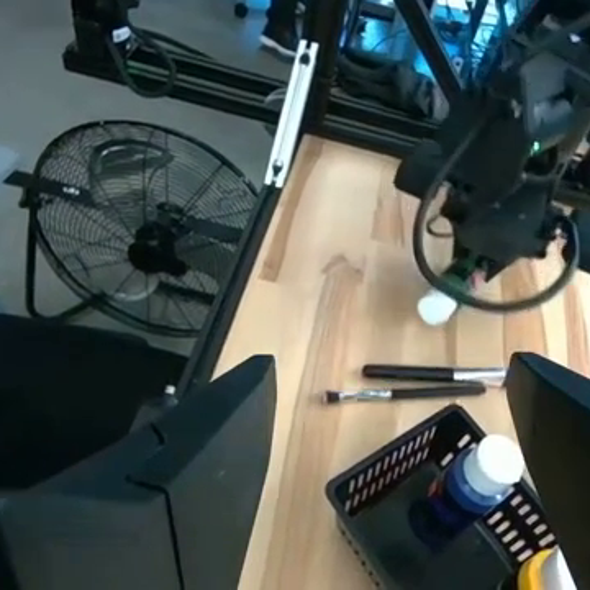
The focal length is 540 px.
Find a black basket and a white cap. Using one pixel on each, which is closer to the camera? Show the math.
Black basket: pixel (374, 492), depth ≈ 34.6 cm
White cap: pixel (494, 466), depth ≈ 28.0 cm
Compare the depths: 28.0 < 34.6
Closer to the camera: white cap
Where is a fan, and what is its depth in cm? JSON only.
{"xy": [140, 202], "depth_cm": 111.2}
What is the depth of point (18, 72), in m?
1.941
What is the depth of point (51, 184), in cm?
109.5
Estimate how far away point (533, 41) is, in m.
0.326
